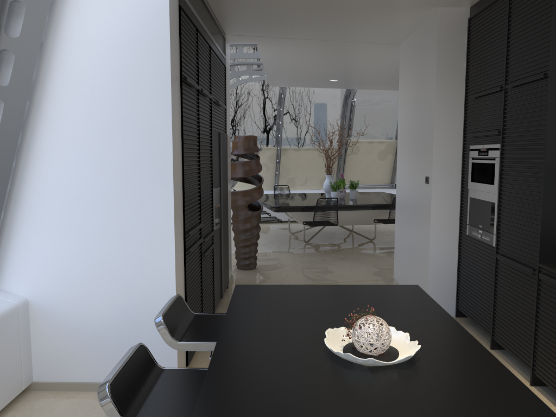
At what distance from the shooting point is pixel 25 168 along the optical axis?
10.1 ft

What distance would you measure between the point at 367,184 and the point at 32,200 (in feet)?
31.6

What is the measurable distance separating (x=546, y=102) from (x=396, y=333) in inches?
84.1

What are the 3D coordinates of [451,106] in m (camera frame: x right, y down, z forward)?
(1.61, -0.95, 4.47)

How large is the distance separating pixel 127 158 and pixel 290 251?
5054 mm

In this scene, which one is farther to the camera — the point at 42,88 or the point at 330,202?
the point at 330,202

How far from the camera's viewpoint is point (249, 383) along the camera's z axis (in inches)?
59.5

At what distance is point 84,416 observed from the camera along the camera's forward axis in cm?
290

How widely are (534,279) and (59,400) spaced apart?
323 centimetres

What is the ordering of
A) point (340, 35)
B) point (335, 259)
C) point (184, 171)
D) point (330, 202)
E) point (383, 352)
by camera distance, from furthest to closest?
point (330, 202) → point (335, 259) → point (340, 35) → point (184, 171) → point (383, 352)

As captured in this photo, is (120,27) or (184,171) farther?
(184,171)

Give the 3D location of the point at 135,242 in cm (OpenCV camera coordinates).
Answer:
(-92, 22, 310)

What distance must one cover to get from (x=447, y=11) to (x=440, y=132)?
1.09 meters

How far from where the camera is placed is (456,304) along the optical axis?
4663 millimetres

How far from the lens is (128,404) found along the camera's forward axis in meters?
1.55

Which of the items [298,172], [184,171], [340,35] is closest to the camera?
[184,171]

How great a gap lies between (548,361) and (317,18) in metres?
3.55

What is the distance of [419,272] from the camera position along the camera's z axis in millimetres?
4971

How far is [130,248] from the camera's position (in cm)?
311

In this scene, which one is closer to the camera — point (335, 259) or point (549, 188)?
point (549, 188)

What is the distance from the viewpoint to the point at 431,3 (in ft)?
14.0

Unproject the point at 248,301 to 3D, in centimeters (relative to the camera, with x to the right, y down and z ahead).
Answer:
(-15, 45, 236)

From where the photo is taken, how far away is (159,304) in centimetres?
315
